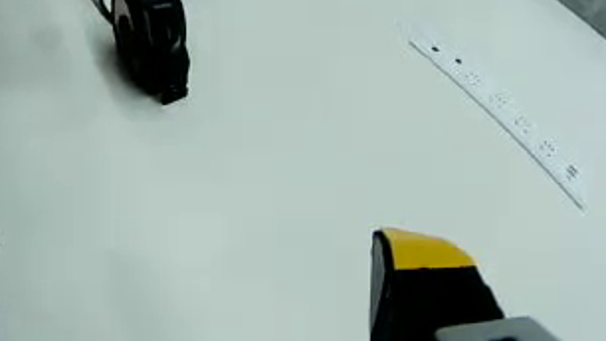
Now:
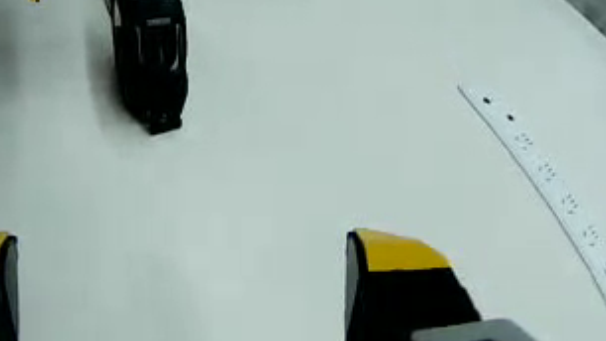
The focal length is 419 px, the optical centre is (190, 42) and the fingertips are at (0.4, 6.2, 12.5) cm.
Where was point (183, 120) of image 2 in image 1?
[188, 88]
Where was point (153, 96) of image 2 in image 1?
[162, 70]
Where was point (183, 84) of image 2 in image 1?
[185, 57]
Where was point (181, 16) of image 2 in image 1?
[179, 1]
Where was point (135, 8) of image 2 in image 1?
out of view
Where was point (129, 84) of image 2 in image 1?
[140, 62]
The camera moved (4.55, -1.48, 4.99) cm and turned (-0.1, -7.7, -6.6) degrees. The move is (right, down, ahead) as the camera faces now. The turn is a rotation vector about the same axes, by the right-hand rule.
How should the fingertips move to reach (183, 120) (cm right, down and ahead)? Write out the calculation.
In image 1: (188, 88)
Lens distortion: small
Without the rotation = (188, 88) rotated by (0.1, 7.7, 6.6) degrees = (239, 90)
Disparity in x = 239 - 183 = 56 px
Pixels from centre = 239 - 190 = 49 px
Depth = (focal length * move right - pixels from centre * move ahead) / disparity = (419 * 4.55 - 49 * 4.99) / 56 = (1906.45 - 244.51) / 56 = 1661.94 / 56 = 29.7 cm
Right of the camera = (x - centre x) * depth / focal length = (183 - 190) * 29.7 / 419 = -0.5 cm
Down from the camera = (y - centre y) * depth / focal length = (120 - 42) * 29.7 / 419 = 5.5 cm
Offset = (right, down, depth) - fingertips = (-0.5, 5.5, 29.7) - (0.4, 6.2, 12.5) = (-0.9, -0.7, 17.2) cm
Between the fingers? no
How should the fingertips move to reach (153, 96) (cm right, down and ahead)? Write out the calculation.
In image 1: (162, 70)
Lens distortion: small
Without the rotation = (162, 70) rotated by (0.1, 7.7, 6.6) degrees = (215, 69)
Disparity in x = 215 - 153 = 62 px
Pixels from centre = 215 - 190 = 25 px
Depth = (focal length * move right - pixels from centre * move ahead) / disparity = (419 * 4.55 - 25 * 4.99) / 62 = (1906.45 - 124.75) / 62 = 1781.7 / 62 = 28.7 cm
Right of the camera = (x - centre x) * depth / focal length = (153 - 190) * 28.7 / 419 = -2.5 cm
Down from the camera = (y - centre y) * depth / focal length = (96 - 42) * 28.7 / 419 = 3.7 cm
Offset = (right, down, depth) - fingertips = (-2.5, 3.7, 28.7) - (0.4, 6.2, 12.5) = (-2.9, -2.5, 16.2) cm
Between the fingers? no
